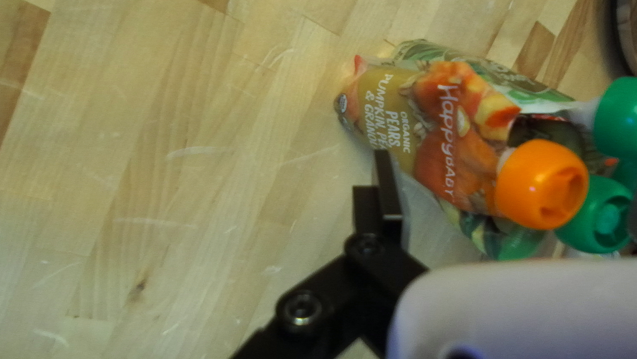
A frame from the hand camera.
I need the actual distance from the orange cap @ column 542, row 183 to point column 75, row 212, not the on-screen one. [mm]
About 235 mm.
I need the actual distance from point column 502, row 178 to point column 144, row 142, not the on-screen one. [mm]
About 190 mm.
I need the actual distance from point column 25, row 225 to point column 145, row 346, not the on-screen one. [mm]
About 108 mm.
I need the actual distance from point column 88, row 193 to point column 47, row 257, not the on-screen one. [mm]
About 43 mm.
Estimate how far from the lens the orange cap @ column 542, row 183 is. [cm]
About 14.5 cm.
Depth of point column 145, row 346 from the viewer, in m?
About 0.294 m.
